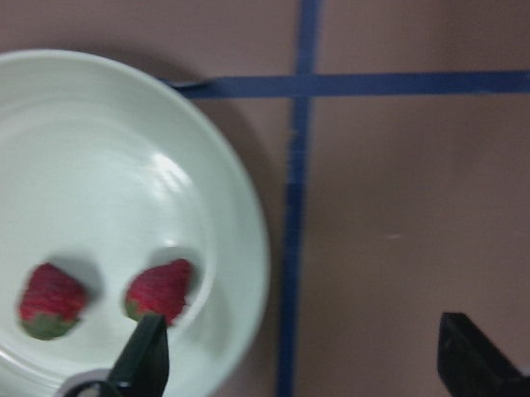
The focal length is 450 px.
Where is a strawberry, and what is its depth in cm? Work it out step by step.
Location: (53, 300)
Edge pixels: (34, 336), (66, 275)
Size in pixels = sqrt((66 - 34)**2 + (336 - 275)**2) = 69 px
Real size ~ 3.1 cm
Distance = focal length * real size / size in pixels = 450 * 3.1 / 69 = 20.2 cm
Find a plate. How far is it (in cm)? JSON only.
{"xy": [90, 170], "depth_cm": 21.8}
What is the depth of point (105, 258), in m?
0.231
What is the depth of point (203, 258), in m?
0.224
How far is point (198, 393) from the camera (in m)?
0.234
